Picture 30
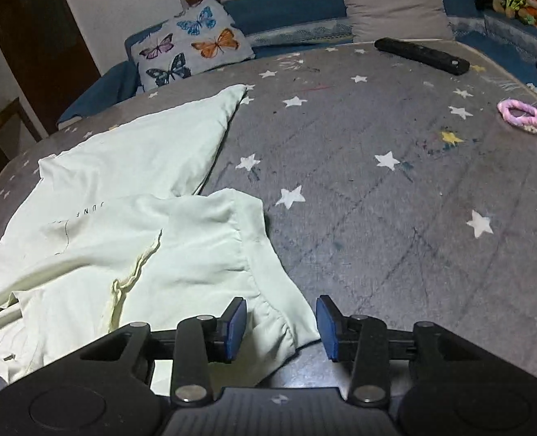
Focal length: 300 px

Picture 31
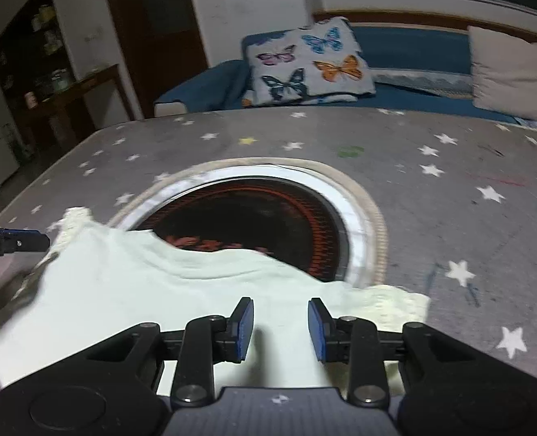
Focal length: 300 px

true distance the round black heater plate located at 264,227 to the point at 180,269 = 8 centimeters.
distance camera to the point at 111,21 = 197 centimeters.
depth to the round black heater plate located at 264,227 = 28 centimeters.
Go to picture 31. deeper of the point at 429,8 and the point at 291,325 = The point at 429,8.
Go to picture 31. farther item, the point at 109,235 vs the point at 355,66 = The point at 355,66.
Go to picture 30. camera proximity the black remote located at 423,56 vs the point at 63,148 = The black remote located at 423,56.
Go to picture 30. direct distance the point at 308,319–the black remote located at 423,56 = 41 centimeters.
